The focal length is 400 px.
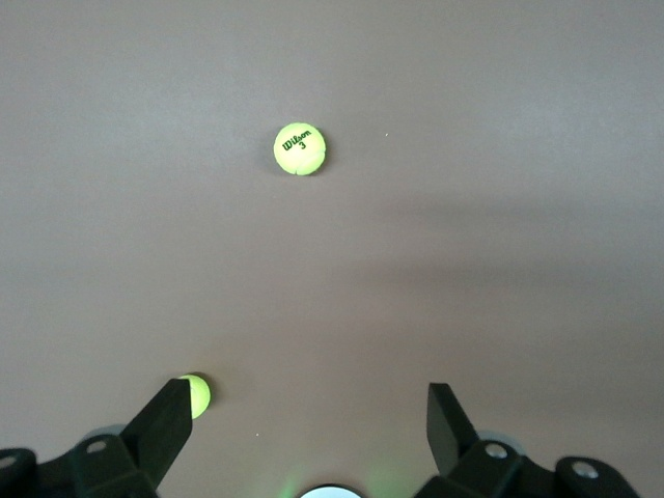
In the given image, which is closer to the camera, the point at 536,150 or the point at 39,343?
the point at 536,150

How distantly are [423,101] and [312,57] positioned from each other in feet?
0.540

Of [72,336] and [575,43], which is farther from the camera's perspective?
[72,336]

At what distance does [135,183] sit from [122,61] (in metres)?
0.166

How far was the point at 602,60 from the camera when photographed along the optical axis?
547 mm

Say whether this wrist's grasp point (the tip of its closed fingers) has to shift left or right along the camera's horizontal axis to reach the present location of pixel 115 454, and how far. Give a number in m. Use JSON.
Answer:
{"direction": "left", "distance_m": 0.048}

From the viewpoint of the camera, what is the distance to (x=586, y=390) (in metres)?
0.660

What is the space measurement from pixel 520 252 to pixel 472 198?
11.3 centimetres

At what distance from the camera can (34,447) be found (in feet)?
2.255

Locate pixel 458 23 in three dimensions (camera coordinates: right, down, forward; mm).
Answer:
(165, -310, 537)

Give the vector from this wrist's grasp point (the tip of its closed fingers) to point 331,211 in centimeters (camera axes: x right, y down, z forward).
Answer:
(0.5, -12.5, 43.1)

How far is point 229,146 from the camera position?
575mm

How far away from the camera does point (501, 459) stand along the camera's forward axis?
102 mm

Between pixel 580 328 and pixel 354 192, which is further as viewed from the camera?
pixel 580 328

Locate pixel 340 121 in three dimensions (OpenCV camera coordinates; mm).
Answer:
(8, -186, 567)

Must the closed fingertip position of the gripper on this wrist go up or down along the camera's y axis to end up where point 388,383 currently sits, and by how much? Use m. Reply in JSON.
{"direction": "down", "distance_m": 0.150}

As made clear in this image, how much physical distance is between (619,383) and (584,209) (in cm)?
30.4

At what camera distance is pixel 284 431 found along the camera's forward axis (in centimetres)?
67.8

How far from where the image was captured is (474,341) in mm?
641

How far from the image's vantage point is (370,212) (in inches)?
23.43

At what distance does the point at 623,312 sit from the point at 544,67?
15.56 inches

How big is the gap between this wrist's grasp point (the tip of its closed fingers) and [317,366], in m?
0.502

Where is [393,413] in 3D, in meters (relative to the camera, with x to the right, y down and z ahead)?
(0.098, 0.268, 0.670)

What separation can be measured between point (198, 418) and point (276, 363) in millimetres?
170

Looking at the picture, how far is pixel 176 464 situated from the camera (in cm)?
69.5
